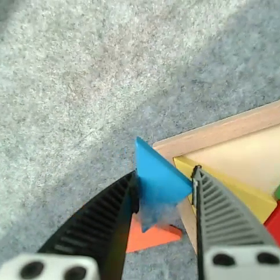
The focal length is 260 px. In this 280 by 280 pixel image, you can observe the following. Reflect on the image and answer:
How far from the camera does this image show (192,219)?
16.3cm

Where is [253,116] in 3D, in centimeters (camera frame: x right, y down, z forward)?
(6.1, -1.3, 13.7)

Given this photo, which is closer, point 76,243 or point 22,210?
point 76,243

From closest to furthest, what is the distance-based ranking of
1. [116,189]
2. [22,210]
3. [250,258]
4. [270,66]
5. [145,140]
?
[250,258] < [116,189] < [270,66] < [145,140] < [22,210]

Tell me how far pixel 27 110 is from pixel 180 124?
0.091 metres

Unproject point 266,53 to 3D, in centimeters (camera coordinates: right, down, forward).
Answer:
(6.5, -4.4, 13.3)

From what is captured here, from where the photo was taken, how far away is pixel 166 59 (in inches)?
5.53

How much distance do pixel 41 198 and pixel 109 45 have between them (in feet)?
0.362

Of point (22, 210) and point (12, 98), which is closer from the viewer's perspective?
point (12, 98)

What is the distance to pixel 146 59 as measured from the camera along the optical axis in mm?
142

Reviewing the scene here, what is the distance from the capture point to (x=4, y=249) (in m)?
0.203

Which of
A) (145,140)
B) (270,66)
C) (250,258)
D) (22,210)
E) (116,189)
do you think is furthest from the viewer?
(22,210)

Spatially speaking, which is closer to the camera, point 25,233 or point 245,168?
point 245,168

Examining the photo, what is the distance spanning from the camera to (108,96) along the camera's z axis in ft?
0.498

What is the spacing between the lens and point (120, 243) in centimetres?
9.9

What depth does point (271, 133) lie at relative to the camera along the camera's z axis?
5.68 inches

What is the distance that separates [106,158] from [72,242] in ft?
0.273

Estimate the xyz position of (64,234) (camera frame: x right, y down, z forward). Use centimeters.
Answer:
(-2.4, 3.1, 8.8)

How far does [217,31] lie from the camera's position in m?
0.132

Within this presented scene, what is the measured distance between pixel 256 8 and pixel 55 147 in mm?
136

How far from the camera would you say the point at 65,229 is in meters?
0.090

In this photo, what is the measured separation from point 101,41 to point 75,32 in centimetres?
1.4
